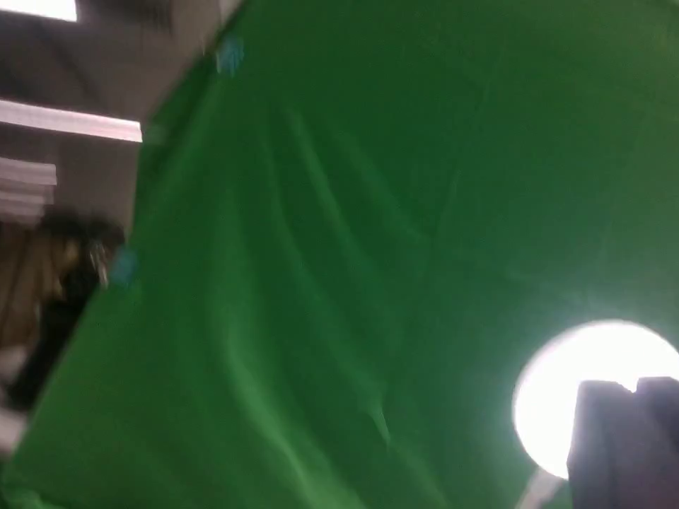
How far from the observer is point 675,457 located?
0.289ft

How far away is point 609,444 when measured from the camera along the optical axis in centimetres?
9.4

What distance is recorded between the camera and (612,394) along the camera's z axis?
103mm

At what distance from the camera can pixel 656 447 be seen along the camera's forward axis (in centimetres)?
9.0

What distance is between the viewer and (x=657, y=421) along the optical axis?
0.10 metres

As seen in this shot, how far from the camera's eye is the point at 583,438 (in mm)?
109

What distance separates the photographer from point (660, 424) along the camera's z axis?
9.5 cm
